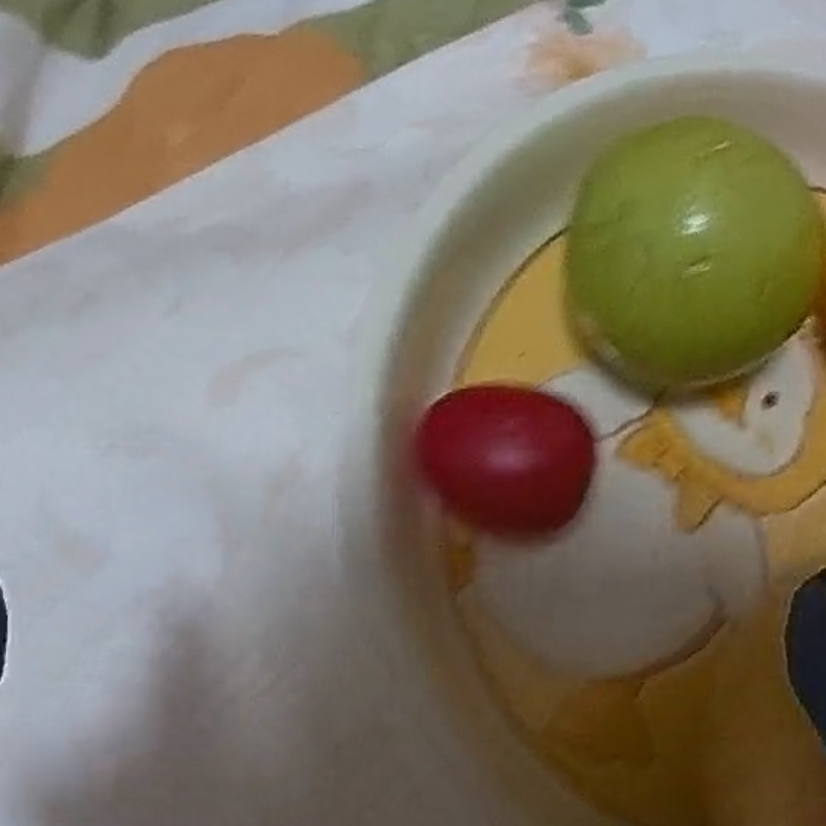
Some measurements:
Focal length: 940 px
To pass between the red fruit at 503,457 and the tan fruit at 781,805 without going around either, which side of the tan fruit at 781,805 should the fingers skim past, right or left?
Answer: Left
Would the tan fruit at 781,805 mostly fit inside a crop of the image's right half?
Answer: Yes
